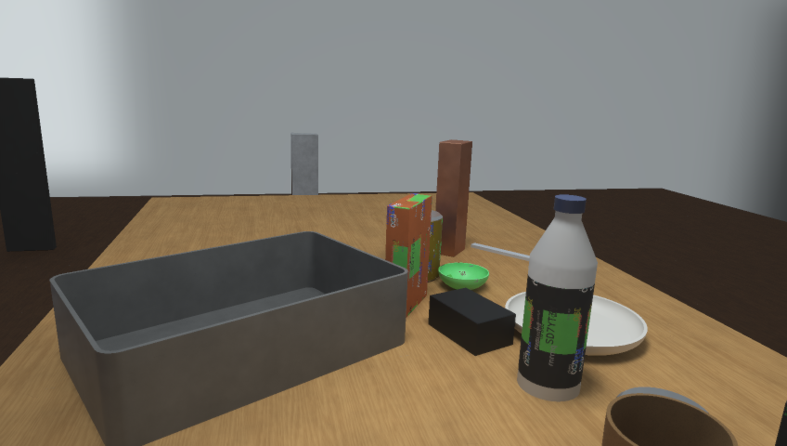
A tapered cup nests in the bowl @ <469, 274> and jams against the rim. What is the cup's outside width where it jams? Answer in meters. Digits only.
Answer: 0.077
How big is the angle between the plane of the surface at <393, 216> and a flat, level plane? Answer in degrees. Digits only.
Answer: 90
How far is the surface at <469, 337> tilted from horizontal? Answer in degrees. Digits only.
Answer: 90
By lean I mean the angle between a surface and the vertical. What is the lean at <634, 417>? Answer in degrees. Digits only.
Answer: 1
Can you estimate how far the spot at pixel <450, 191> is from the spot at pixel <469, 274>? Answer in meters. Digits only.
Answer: 0.176
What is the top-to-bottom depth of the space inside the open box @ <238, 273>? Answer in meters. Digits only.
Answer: 0.090
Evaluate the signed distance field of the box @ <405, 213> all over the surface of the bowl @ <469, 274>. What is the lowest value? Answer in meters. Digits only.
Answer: 0.033
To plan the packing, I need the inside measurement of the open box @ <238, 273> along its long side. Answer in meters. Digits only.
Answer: 0.339
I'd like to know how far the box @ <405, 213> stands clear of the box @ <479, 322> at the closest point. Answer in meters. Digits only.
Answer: 0.034
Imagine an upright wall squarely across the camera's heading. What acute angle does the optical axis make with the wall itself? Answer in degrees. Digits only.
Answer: 75
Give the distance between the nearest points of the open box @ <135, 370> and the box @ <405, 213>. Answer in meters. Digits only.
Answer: 0.023
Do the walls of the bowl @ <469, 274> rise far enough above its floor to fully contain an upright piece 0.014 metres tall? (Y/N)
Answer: Y.
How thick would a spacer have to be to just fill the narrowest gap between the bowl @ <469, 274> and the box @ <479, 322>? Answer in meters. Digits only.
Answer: 0.072
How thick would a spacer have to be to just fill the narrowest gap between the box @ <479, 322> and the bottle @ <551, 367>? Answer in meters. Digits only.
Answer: 0.053
